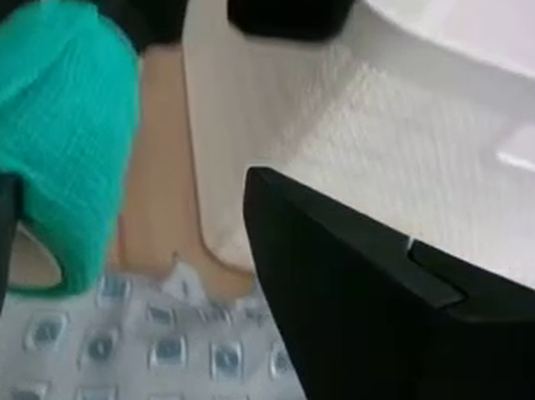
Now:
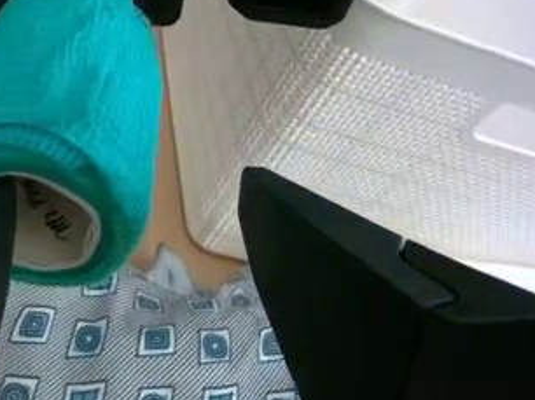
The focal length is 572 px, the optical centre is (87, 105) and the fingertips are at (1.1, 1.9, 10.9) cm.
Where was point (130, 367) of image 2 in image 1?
[141, 377]
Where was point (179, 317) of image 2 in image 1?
[191, 328]
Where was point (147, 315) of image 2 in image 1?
[159, 326]
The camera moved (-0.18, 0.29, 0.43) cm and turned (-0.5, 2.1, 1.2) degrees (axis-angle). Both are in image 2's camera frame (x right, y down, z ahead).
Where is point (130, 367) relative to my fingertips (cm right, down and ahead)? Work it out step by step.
Match in image 1: (141, 377)
Lens distortion: small
Corrected for the turn = (141, 377) rotated by (0.5, -2.1, -1.2) degrees = (125, 369)
Parallax in x = 125 - 130 = -5 px, too small to triangulate
Depth ≈ 24.6 cm
Right of the camera = (x - centre x) × depth / focal length = (130 - 87) × 24.6 / 572 = 1.8 cm
Down from the camera = (y - centre y) × depth / focal length = (367 - 105) × 24.6 / 572 = 11.3 cm
Offset = (right, down, depth) - fingertips = (1.8, 11.3, 24.6) - (1.1, 1.9, 10.9) = (0.7, 9.4, 13.7) cm
Would closing now pinch that exact spot? no
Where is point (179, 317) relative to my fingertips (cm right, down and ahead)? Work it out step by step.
Match in image 1: (191, 328)
Lens distortion: small
Corrected for the turn = (191, 328) rotated by (0.5, -2.1, -1.2) degrees = (174, 319)
Parallax in x = 174 - 179 = -5 px, too small to triangulate
Depth ≈ 27.2 cm
Right of the camera = (x - centre x) × depth / focal length = (179 - 87) × 27.2 / 572 = 4.4 cm
Down from the camera = (y - centre y) × depth / focal length = (317 - 105) × 27.2 / 572 = 10.1 cm
Offset = (right, down, depth) - fingertips = (4.4, 10.1, 27.2) - (1.1, 1.9, 10.9) = (3.3, 8.2, 16.3) cm
Would closing now pinch that exact spot? no
